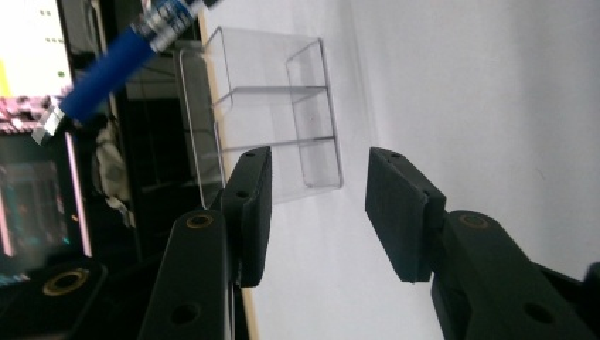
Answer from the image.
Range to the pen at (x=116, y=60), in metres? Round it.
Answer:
0.11 m
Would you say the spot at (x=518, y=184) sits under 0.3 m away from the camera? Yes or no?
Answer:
Yes
